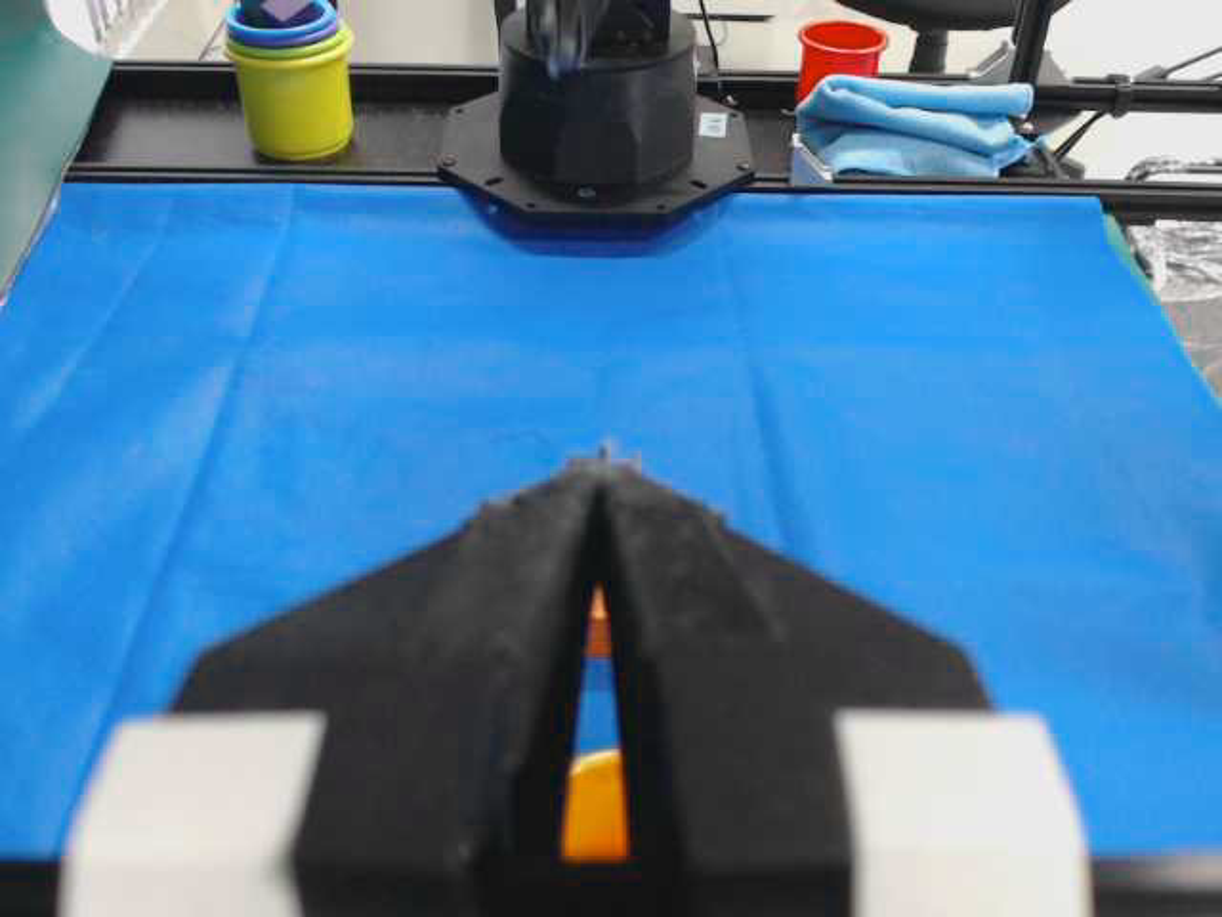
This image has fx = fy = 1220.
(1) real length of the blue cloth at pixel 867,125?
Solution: About 15.8 cm.
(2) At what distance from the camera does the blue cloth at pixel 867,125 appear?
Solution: About 89.7 cm.
